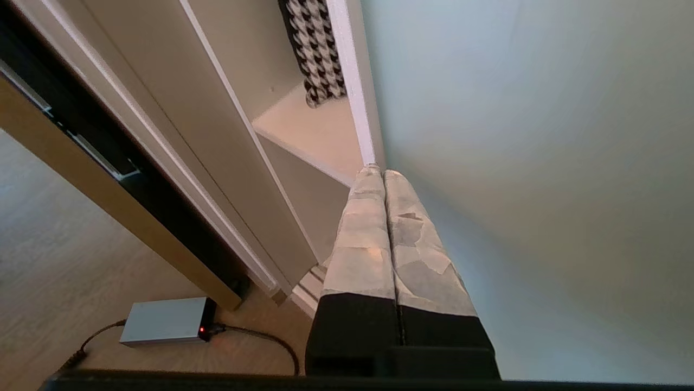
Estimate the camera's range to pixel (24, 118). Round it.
45cm
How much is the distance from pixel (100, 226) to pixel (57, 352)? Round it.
42cm
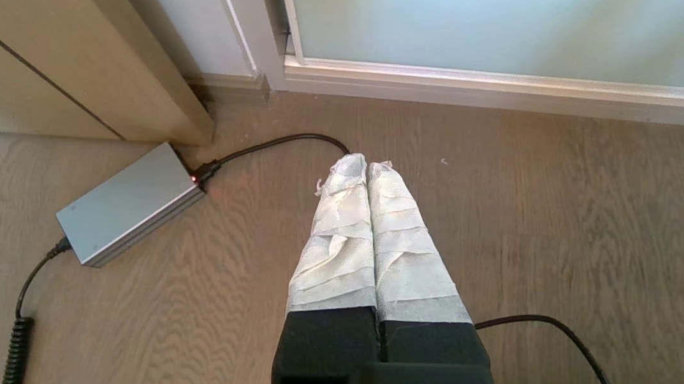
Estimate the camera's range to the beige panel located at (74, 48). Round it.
44cm
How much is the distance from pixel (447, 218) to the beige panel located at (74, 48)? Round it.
57cm
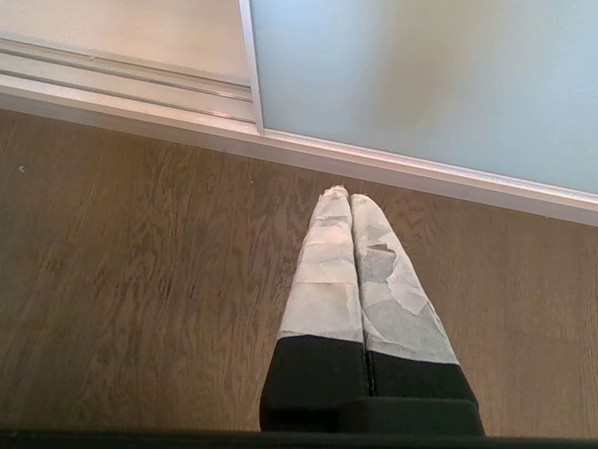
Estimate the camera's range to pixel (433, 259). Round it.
72cm
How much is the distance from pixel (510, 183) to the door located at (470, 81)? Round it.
27cm
